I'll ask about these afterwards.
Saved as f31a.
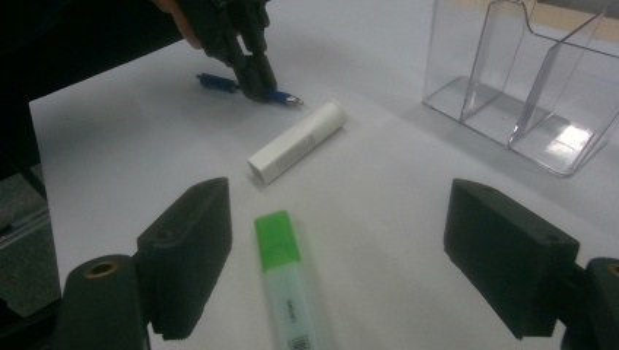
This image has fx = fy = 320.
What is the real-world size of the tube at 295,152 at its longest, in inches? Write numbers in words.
four inches
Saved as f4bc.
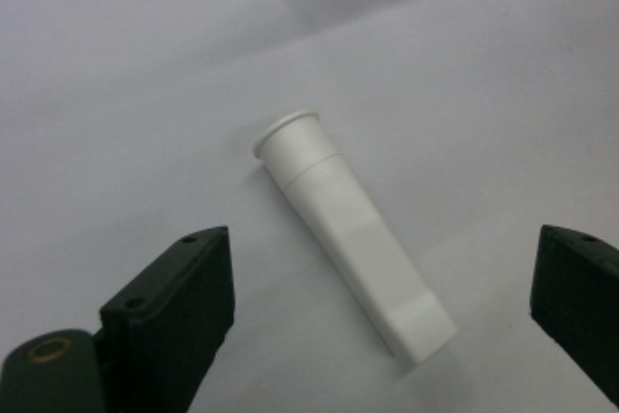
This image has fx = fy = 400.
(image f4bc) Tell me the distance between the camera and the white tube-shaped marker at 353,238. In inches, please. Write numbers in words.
five inches
